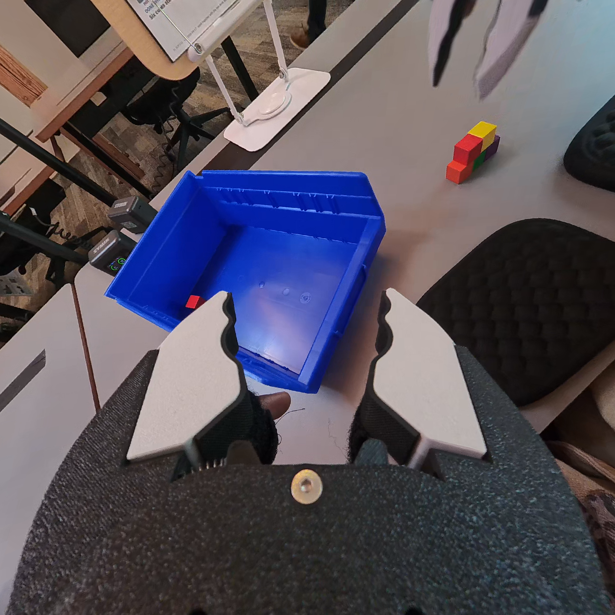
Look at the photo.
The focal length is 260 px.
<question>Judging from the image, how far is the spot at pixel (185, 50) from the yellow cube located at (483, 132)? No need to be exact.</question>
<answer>45 centimetres.</answer>
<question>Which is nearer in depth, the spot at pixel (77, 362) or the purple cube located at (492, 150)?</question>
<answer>The purple cube located at (492, 150).</answer>
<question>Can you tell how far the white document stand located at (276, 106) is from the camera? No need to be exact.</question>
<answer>54 centimetres.</answer>
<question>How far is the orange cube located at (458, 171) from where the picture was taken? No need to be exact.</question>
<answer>30 centimetres.</answer>
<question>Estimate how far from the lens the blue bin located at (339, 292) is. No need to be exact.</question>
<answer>27 centimetres.</answer>
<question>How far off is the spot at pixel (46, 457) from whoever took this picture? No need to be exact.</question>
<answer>40 centimetres.</answer>
